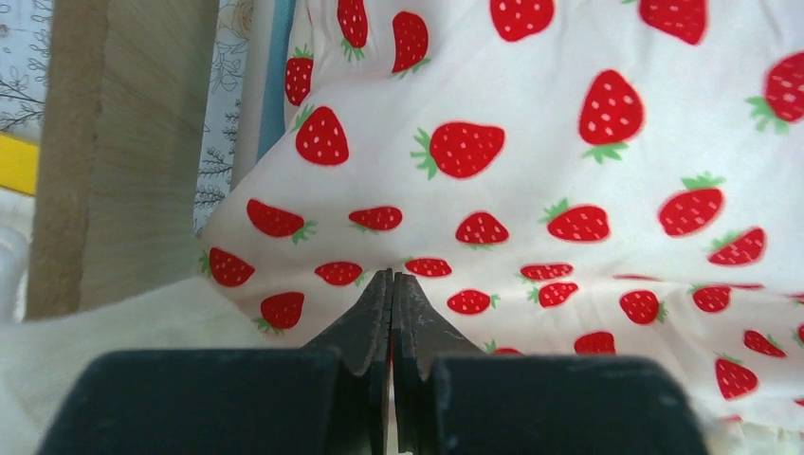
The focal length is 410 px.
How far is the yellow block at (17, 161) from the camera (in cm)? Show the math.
Physical span ~ 2.6 cm
Endpoints: (16, 190), (19, 140)
Apparent span = sqrt((19 - 16)**2 + (190 - 140)**2) = 50 px
Depth = focal length * physical span / apparent span = 410 * 2.6 / 50 = 21.3 cm
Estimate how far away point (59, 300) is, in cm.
10.7
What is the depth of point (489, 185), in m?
0.113
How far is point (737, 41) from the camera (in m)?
0.093
